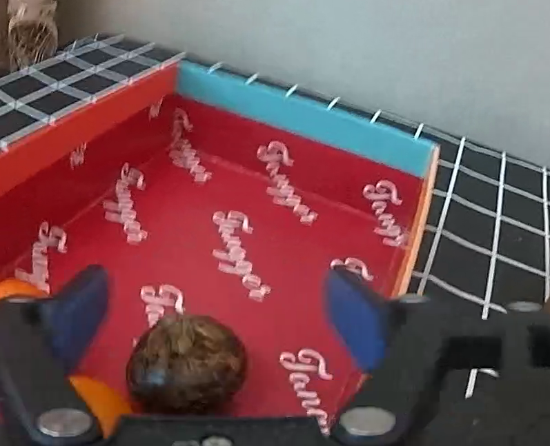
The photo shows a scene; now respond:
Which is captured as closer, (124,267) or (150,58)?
(124,267)

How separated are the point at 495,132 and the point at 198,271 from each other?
333mm

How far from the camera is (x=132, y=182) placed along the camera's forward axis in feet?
0.968

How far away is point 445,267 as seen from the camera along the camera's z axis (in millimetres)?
284

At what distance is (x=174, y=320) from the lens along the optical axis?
190 millimetres

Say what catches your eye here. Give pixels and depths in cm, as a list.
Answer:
- red box (10, 178): 20.5 cm
- rough brown fruit (187, 369): 17.4 cm

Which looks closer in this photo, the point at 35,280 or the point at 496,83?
the point at 35,280

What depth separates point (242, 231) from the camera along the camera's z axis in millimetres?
277

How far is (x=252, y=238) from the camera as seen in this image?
27.4 cm

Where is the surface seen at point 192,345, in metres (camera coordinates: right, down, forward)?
(-0.029, 0.044, 0.179)

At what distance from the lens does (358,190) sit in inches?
11.86

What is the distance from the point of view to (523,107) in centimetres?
42.4

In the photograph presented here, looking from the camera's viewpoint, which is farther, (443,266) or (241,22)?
(241,22)

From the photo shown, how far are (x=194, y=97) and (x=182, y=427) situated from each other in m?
0.276

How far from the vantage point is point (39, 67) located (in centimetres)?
41.0

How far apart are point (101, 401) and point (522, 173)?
37.0cm

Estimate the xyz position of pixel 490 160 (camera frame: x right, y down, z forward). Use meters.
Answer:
(0.180, -0.047, 0.399)

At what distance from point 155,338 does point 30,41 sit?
0.480m
